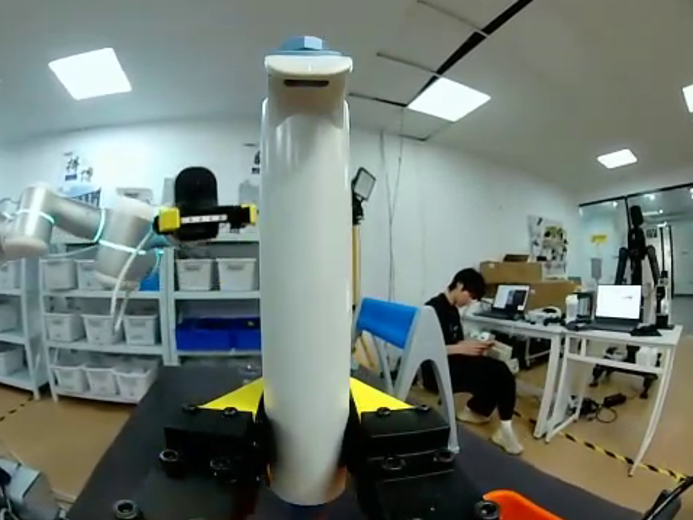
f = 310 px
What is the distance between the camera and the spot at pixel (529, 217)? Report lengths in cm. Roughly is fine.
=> 399 centimeters.
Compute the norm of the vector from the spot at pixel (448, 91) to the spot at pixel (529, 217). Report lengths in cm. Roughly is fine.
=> approx 262 centimeters
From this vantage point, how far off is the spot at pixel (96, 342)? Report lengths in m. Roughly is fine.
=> Its depth is about 1.69 meters.
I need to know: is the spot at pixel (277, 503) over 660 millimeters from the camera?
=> No.
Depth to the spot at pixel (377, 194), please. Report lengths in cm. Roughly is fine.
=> It's roughly 311 centimeters from the lens.
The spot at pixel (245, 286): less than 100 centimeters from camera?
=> No.
